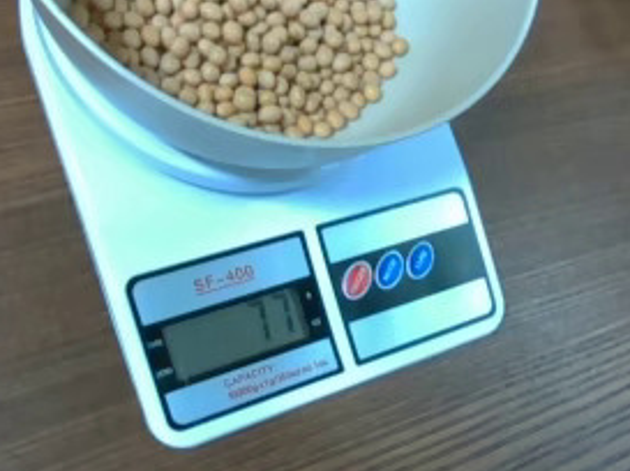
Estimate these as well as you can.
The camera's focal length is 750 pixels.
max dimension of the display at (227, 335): 5.1 cm.
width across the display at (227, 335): 2.1 cm.
